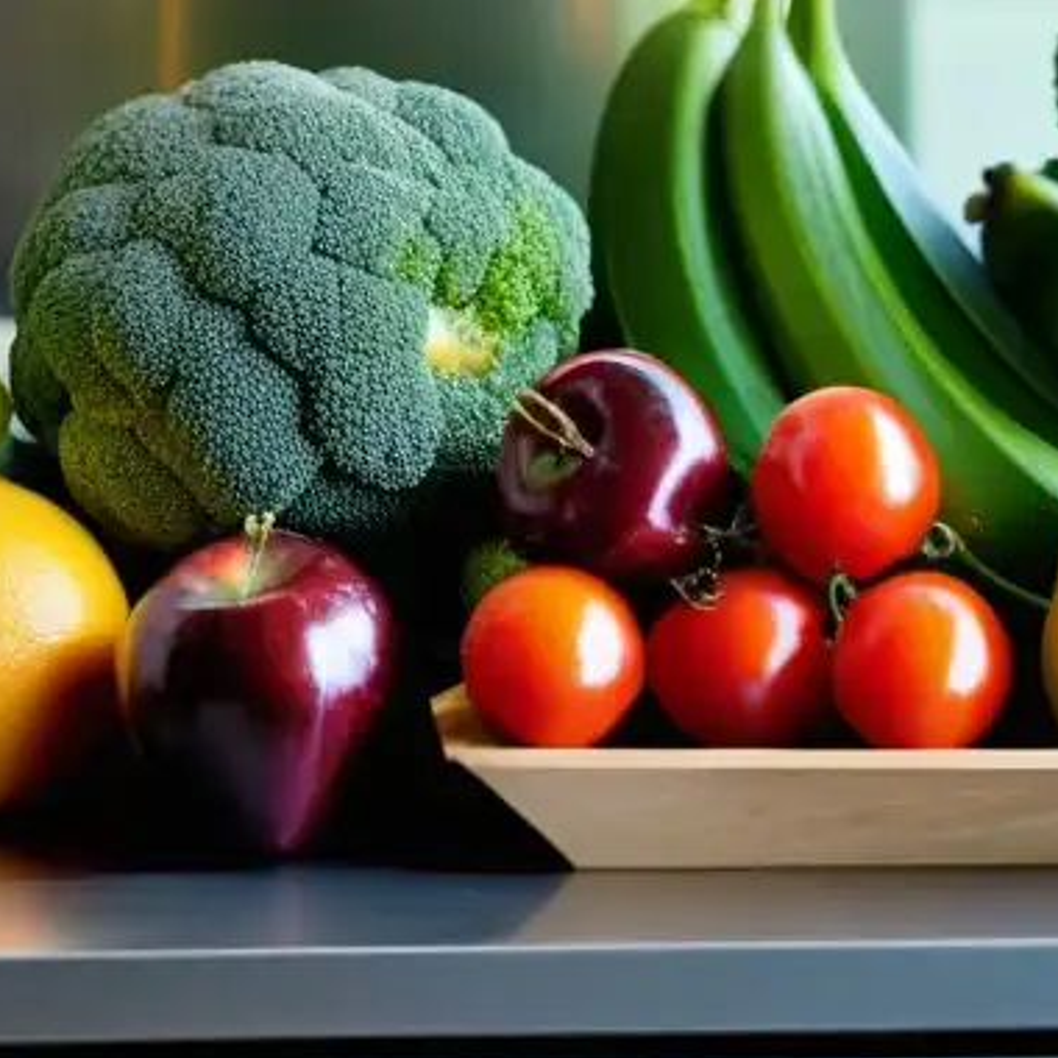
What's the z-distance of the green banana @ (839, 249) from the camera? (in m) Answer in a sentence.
The green banana @ (839, 249) has a depth from the camera of 1.181 m.
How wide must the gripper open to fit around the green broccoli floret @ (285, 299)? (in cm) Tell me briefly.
The green broccoli floret @ (285, 299) is roughly 11.9 cm across.
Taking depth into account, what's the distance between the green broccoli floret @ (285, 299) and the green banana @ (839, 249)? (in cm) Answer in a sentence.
In the real scene, the green broccoli floret @ (285, 299) and the green banana @ (839, 249) are separated by 13.4 cm, point to point.
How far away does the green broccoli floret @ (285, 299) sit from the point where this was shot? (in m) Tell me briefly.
The depth of the green broccoli floret @ (285, 299) is 1.098 m.
